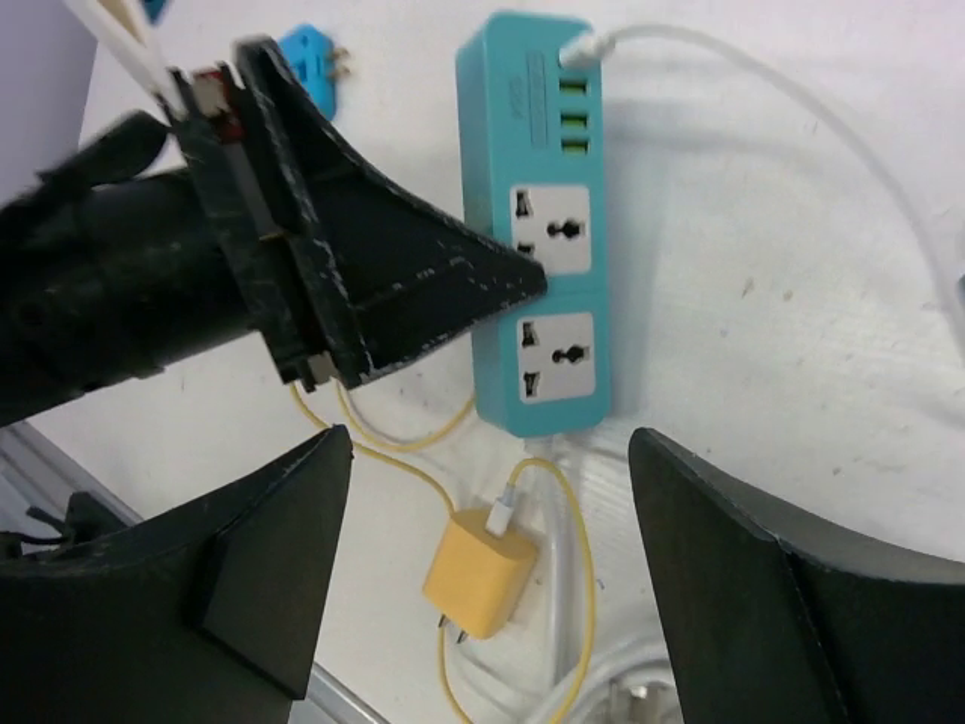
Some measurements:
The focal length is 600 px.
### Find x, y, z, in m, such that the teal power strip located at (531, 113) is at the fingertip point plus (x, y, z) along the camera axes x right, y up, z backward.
(0.014, 0.106, -0.052)

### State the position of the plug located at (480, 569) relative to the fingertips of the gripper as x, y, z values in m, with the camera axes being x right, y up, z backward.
(-0.005, -0.068, -0.107)

